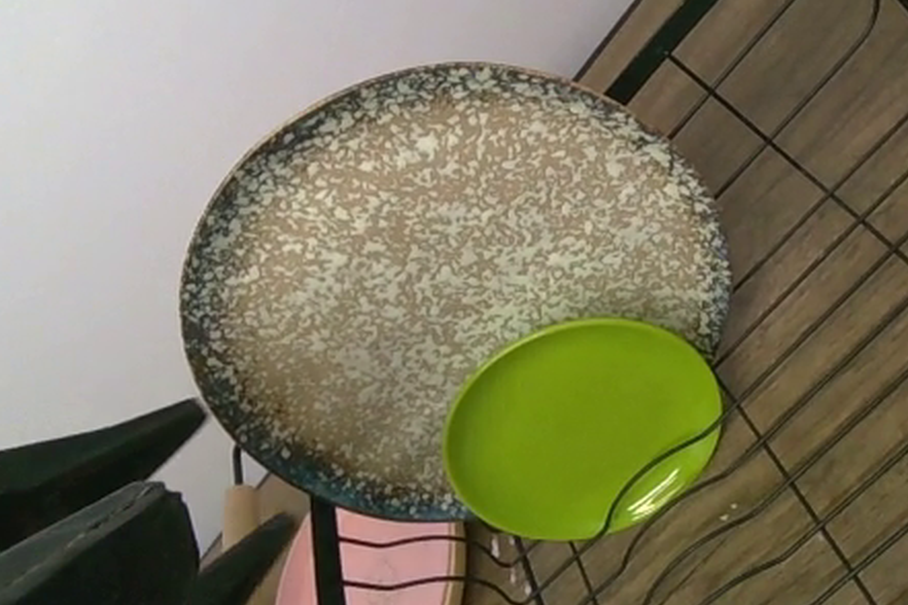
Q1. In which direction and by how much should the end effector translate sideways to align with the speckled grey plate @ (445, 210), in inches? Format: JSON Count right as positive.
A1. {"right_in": -2.2}

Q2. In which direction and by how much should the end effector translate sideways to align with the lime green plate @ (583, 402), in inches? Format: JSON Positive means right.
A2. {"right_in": 0.5}

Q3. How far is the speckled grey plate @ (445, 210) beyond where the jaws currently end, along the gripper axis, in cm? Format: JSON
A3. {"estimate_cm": 28.6}

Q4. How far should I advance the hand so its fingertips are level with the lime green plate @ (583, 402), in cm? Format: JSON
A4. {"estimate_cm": 28.5}

